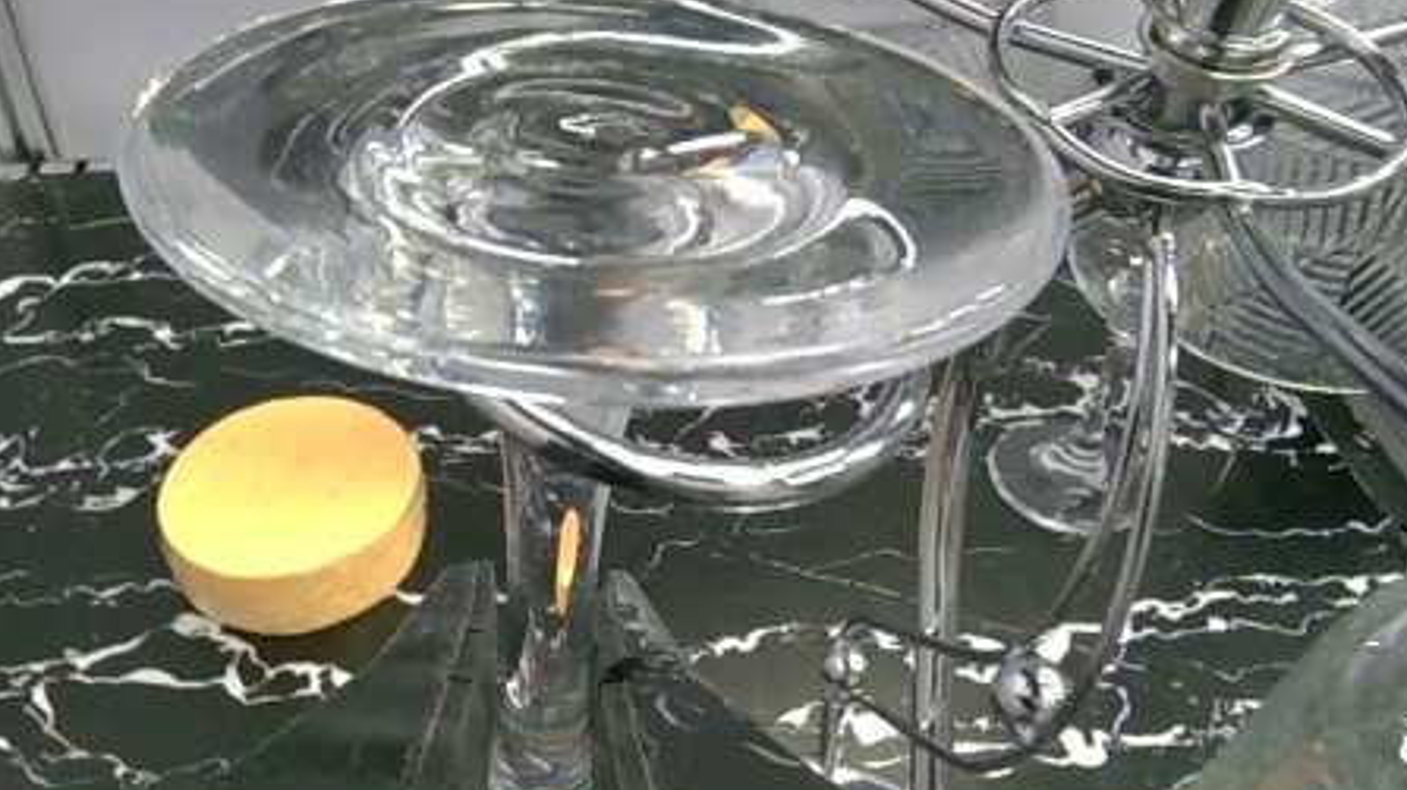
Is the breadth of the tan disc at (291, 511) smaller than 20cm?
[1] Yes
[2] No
1
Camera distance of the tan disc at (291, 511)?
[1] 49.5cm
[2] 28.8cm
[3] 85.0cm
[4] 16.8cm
1
